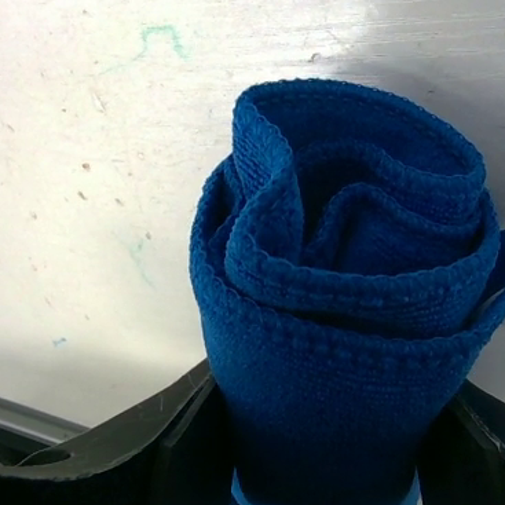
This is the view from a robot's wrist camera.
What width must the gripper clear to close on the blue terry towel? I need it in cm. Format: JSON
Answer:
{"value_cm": 5}
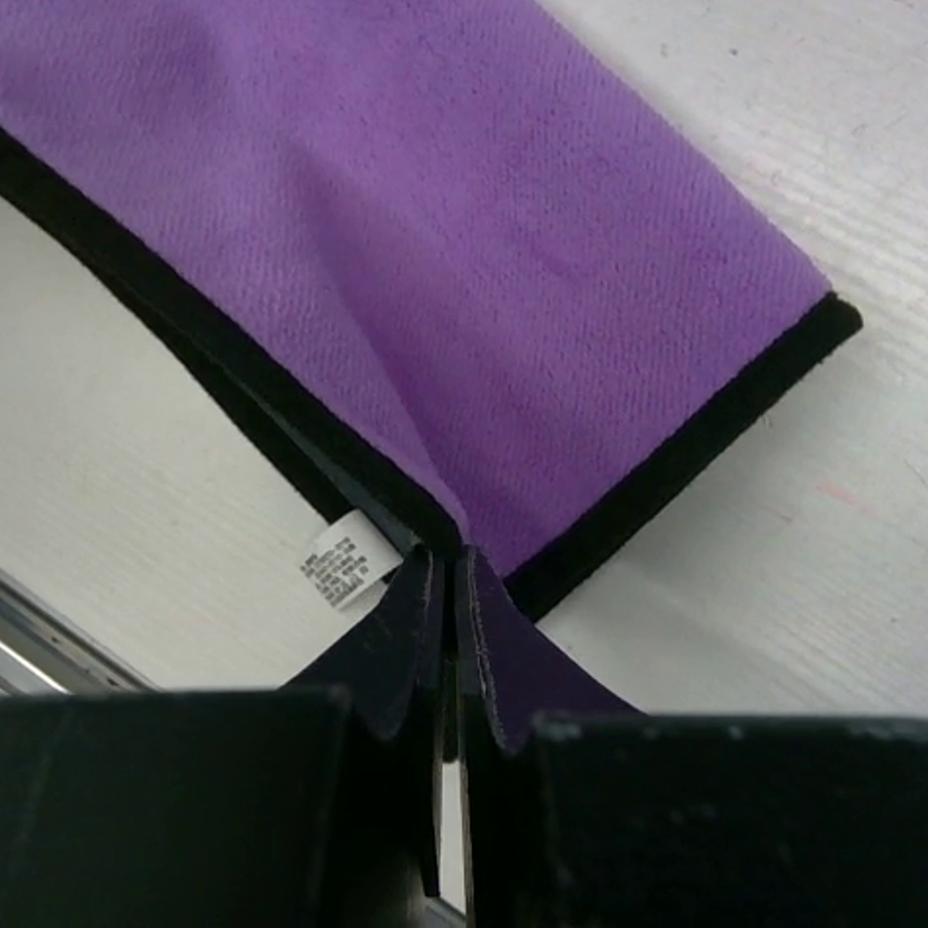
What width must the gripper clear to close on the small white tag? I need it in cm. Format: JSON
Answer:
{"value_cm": 2}
